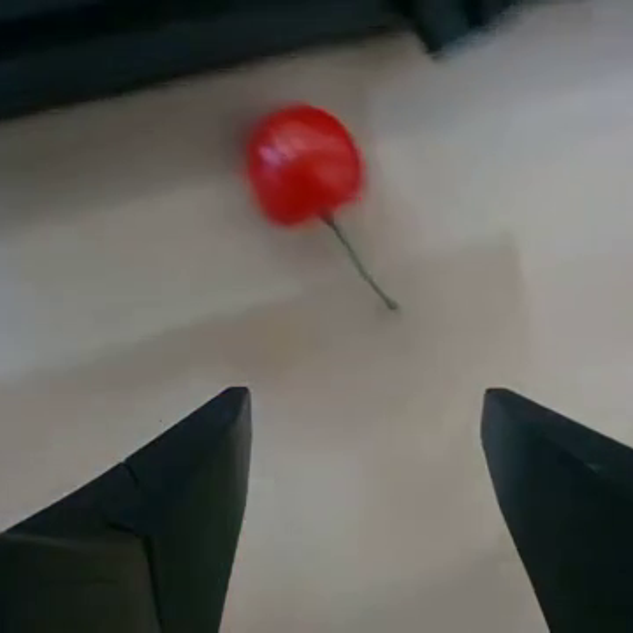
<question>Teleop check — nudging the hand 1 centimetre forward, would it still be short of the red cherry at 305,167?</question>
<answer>yes</answer>
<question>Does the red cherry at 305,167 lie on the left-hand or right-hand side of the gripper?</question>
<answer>left</answer>
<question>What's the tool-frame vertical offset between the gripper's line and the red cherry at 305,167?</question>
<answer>up: 4.3 centimetres</answer>
